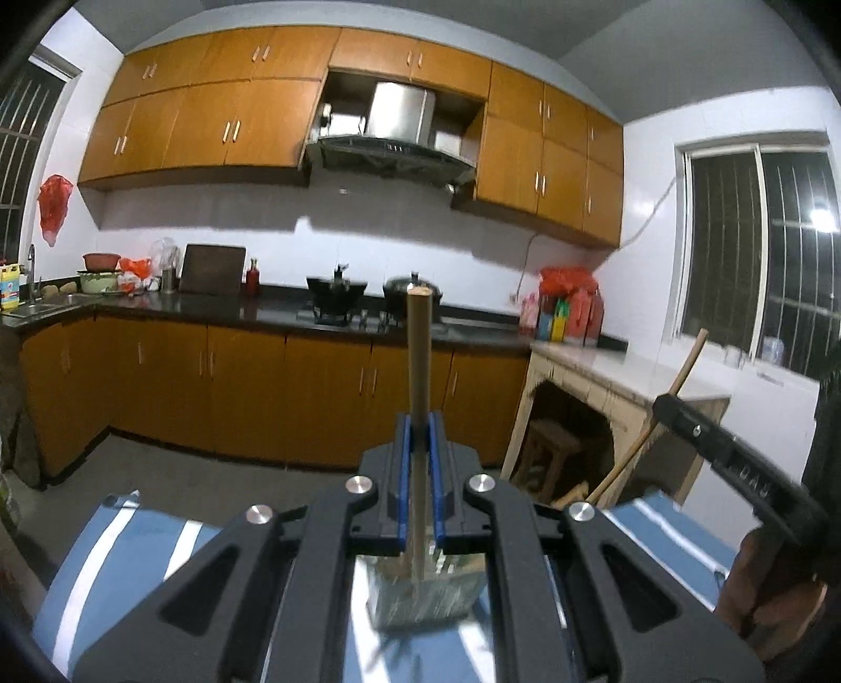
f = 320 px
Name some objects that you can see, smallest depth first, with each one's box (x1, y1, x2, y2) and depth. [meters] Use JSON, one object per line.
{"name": "clear plastic container", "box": [361, 528, 487, 631], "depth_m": 0.268}
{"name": "range hood", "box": [317, 82, 475, 187], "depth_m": 1.305}
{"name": "wooden stool", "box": [514, 419, 582, 504], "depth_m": 1.354}
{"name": "gas stove", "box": [296, 304, 447, 333], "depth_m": 1.542}
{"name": "black cutting board", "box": [179, 244, 246, 295], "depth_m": 1.593}
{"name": "red bottle", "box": [245, 258, 260, 298], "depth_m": 1.667}
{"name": "red bottle", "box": [563, 288, 592, 346], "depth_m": 1.839}
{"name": "red bottle", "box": [584, 289, 604, 347], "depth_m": 1.946}
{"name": "red plastic bag", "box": [539, 266, 598, 298], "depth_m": 1.997}
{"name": "yellow bottle", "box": [550, 299, 569, 342], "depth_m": 2.079}

